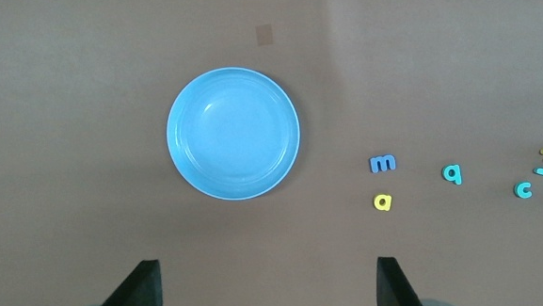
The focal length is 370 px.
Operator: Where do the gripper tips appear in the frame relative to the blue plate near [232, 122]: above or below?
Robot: below
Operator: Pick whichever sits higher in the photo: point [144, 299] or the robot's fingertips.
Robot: the robot's fingertips
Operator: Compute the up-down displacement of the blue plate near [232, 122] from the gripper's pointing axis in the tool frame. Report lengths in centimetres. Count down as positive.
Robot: -3.4
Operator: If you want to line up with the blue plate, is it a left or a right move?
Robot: left
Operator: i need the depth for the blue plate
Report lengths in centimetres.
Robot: 55.9
